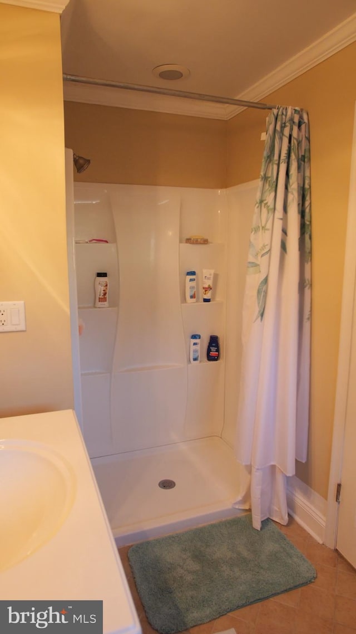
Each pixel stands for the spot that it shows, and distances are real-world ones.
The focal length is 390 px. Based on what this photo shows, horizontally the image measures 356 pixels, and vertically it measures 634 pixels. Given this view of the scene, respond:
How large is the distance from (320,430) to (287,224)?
40.4 inches

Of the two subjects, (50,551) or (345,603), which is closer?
(50,551)

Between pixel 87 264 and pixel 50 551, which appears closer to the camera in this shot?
pixel 50 551

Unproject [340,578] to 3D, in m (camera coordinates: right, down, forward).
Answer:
(0.73, 1.17, 1.73)

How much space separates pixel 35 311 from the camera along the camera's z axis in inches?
56.8

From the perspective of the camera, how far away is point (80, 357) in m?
2.50

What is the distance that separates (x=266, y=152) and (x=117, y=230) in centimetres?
103

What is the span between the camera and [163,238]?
102 inches

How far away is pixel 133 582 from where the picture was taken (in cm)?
171

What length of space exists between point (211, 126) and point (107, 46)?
973 mm

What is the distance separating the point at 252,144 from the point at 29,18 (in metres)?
1.44

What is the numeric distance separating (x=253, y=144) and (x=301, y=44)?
0.64 metres

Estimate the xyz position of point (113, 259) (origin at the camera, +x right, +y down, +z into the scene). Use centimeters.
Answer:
(-42, -37, 249)

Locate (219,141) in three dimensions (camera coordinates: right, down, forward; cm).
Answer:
(28, -120, 265)

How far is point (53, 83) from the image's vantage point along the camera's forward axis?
1.35 meters

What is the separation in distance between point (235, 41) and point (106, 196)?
1.10m

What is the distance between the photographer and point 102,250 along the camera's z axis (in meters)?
2.45

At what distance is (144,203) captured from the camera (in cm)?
250

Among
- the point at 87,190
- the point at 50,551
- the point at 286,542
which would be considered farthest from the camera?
the point at 87,190

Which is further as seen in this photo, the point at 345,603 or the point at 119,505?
the point at 119,505

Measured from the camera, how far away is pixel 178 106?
8.09 feet

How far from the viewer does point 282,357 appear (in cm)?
190

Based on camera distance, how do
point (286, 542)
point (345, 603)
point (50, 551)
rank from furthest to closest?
point (286, 542) → point (345, 603) → point (50, 551)
